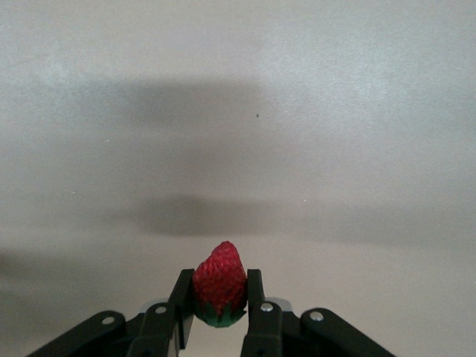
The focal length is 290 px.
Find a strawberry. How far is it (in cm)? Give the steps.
Position in the image: (219, 279)
Endpoints: (219, 245), (219, 326)
Apparent size = 326 - 245 = 81 px
Real size: about 3.9 cm
Depth = focal length * real size / apparent size = 290 * 3.9 / 81 = 14.0 cm
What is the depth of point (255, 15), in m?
0.198
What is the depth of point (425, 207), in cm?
22.9
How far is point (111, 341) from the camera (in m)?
0.103
